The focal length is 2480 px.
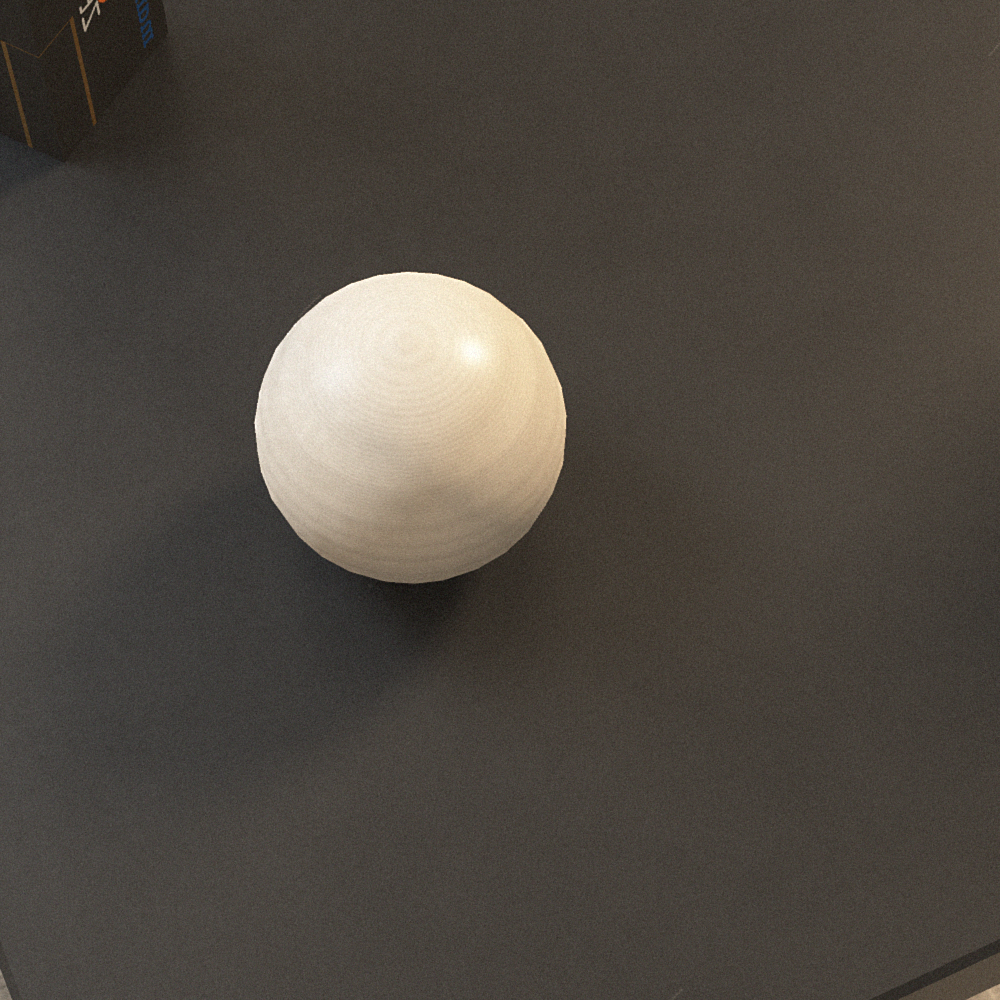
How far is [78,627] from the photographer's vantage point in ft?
1.79

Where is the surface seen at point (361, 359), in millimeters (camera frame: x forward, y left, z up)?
(504, 28, 29)

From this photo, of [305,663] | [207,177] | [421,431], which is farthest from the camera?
[207,177]

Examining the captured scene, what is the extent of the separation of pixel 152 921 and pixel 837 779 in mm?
147

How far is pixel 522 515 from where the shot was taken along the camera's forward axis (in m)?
0.52

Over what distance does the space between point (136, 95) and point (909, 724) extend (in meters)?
0.25

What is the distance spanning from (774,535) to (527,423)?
0.253 ft

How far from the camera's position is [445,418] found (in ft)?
1.64

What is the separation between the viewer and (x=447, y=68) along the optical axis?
62.6 cm

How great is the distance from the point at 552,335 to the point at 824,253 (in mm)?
70

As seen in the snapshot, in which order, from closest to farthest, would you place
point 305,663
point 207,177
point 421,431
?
1. point 421,431
2. point 305,663
3. point 207,177

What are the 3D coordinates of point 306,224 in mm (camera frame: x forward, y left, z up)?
(602, 47, 67)

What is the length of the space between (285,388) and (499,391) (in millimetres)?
45

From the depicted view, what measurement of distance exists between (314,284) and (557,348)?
61 millimetres

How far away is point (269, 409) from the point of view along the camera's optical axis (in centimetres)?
51.8

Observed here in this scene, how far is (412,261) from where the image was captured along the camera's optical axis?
1.957ft

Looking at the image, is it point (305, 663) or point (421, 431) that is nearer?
point (421, 431)

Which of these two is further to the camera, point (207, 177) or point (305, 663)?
point (207, 177)

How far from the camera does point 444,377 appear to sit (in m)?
0.50

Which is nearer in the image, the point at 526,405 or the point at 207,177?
the point at 526,405

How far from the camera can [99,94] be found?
2.006 feet

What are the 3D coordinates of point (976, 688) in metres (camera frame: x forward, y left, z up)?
(0.539, -0.104, -0.041)

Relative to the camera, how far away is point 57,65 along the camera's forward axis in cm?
58.6
